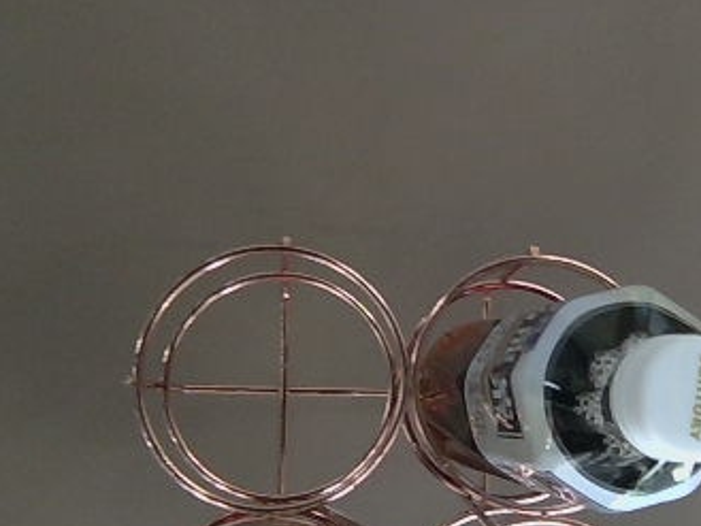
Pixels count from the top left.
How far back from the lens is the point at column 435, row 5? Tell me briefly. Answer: It's 0.561 m away.
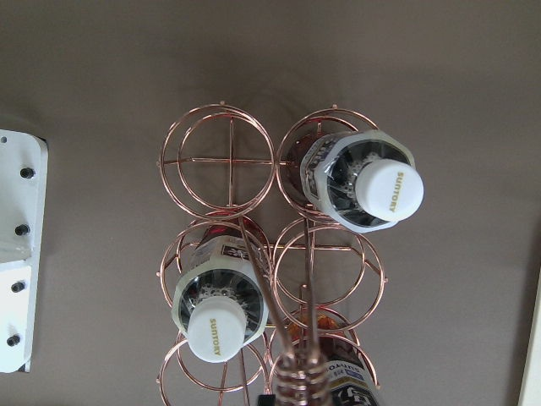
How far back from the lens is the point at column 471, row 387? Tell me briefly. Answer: It's 0.429 m away.
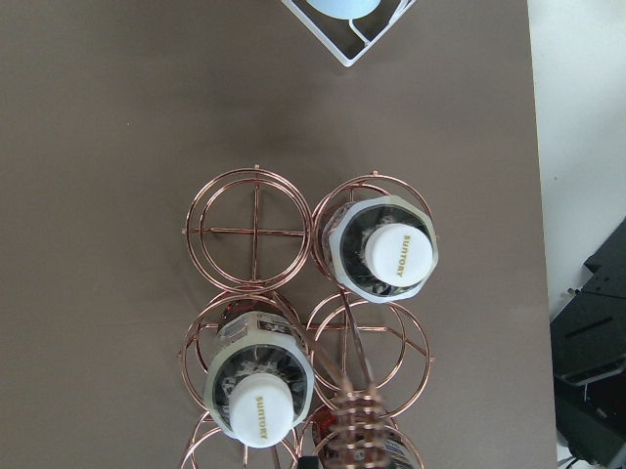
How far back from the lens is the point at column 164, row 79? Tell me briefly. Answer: It's 0.415 m away.
